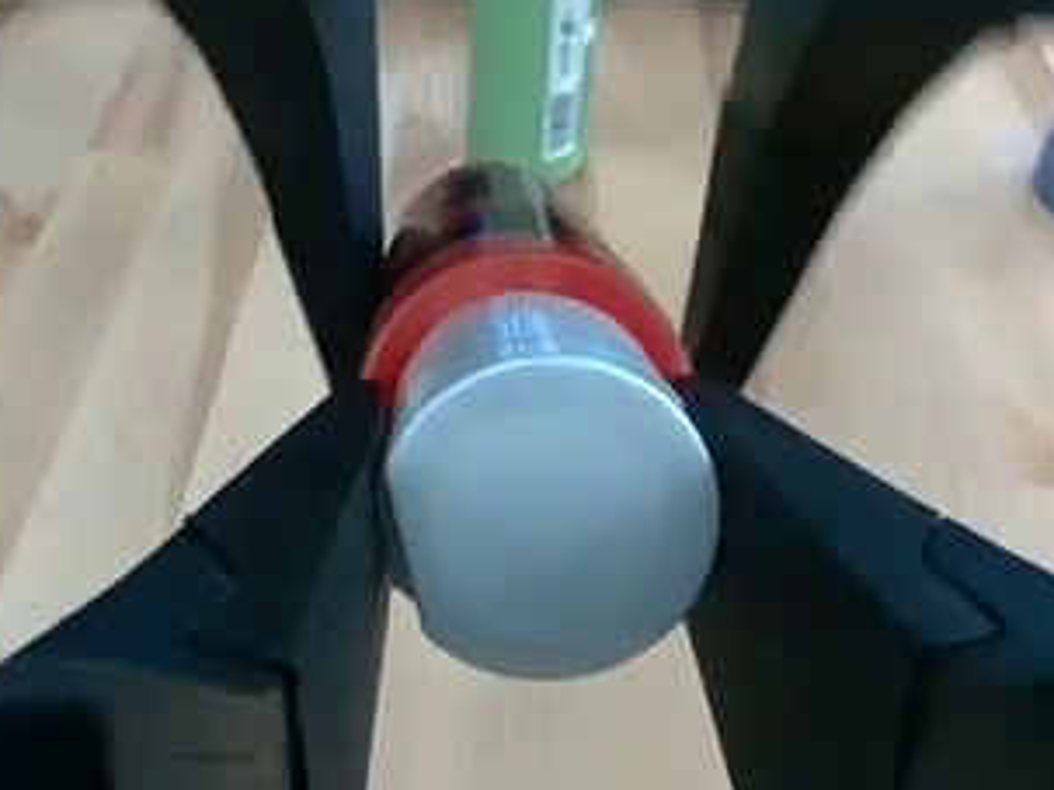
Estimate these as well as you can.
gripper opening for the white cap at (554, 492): 0.025 m.
